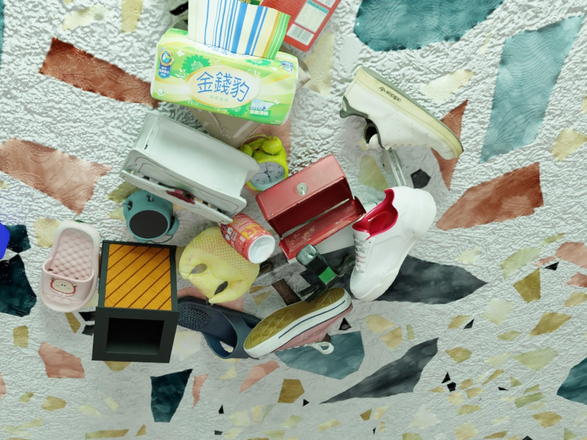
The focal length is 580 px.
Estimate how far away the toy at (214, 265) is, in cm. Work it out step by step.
Opposite edges: (189, 242), (244, 293)
Actual span across the line of sight ≈ 14.3 cm
Apparent span = √((244 − 189)² + (293 − 242)²) = 75 px
Distance from the camera = focal length × actual span ÷ apparent span = 580 × 14.3 ÷ 75 = 110.6 cm
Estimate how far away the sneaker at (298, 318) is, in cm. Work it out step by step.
Opposite edges: (244, 347), (352, 304)
Actual span across the line of sight ≈ 23.8 cm
Apparent span = √((352 − 244)² + (347 − 304)²) = 116 px
Distance from the camera = focal length × actual span ÷ apparent span = 580 × 23.8 ÷ 116 = 119.0 cm
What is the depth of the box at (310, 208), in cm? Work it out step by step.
Opposite edges: (271, 227), (348, 183)
Actual span across the line of sight ≈ 15.4 cm
Apparent span = √((348 − 271)² + (227 − 183)²) = 89 px
Distance from the camera = focal length × actual span ÷ apparent span = 580 × 15.4 ÷ 89 = 100.4 cm
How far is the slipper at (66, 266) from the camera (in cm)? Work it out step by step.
Opposite edges: (76, 221), (64, 312)
Actual span across the line of sight ≈ 17.1 cm
Apparent span = √((76 − 64)² + (312 − 221)²) = 92 px
Distance from the camera = focal length × actual span ÷ apparent span = 580 × 17.1 ÷ 92 = 107.8 cm
